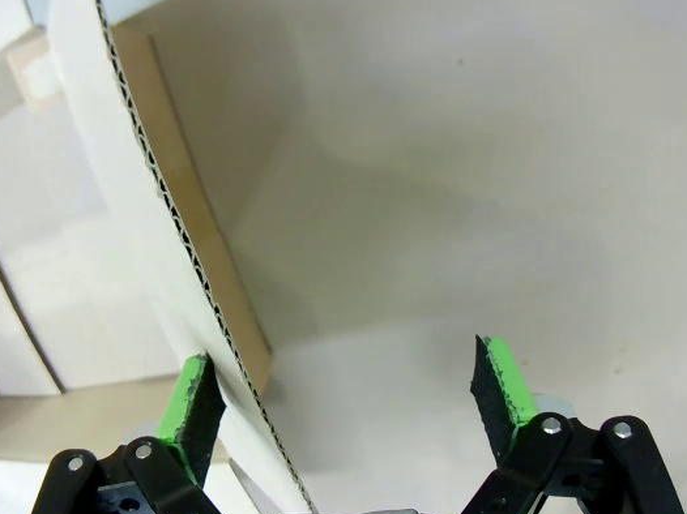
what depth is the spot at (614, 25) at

23.2 cm

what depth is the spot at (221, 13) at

26.0 cm

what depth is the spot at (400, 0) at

24.6 cm

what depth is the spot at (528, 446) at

8.9 cm

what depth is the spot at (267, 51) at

26.7 cm

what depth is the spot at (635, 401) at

32.8 cm

